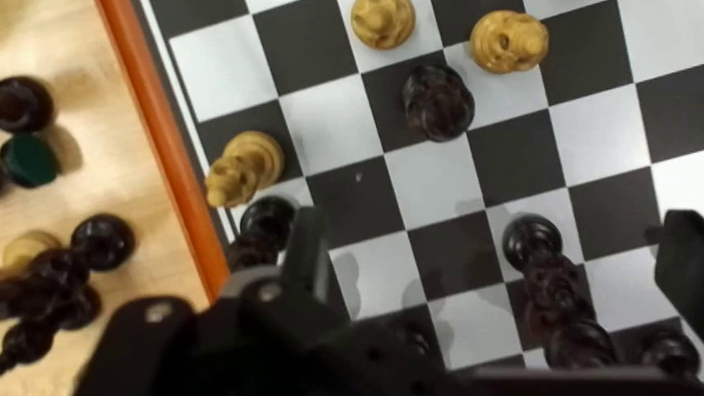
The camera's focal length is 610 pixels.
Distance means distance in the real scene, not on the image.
Between the point at 195,356 and the point at 514,305, the distance is 22 cm.
The estimated depth of the point at 322,348 from the camera is 9 cm.
Of the point at 573,240 and the point at 113,297, the one farther from the camera is the point at 113,297.
Between the point at 98,40 and the point at 322,348, the distance is 26 cm.
Seen from the camera, the point at 514,305 lies at a depth of 30 cm.
